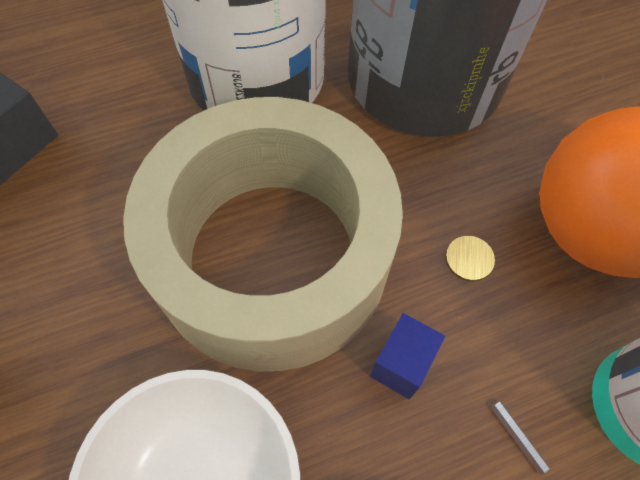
Depth of the coin at column 470, row 258 from the viewer in centimeters?
=> 25.9
Is the distance from the camera to pixel column 457, row 164 greater than the distance to the block at column 407, row 356?
=> yep
Give me the range from the camera to pixel column 363, row 66. Use centimeters.
=> 27.0
How far is pixel column 169, row 266 from me, looking through this camera in centimeters?
=> 20.5
So how far is the coin at column 470, row 258 from pixel column 488, row 115 in centimeters?
=> 8.1
Which is closest to the camera between pixel column 295, row 31 and pixel column 488, row 115?
=> pixel column 295, row 31
how far between pixel column 226, row 93 and the block at column 407, row 356
Use centimeters.
=> 14.9
What distance is pixel column 226, row 93 from the camera at in centimeters?
=> 26.5
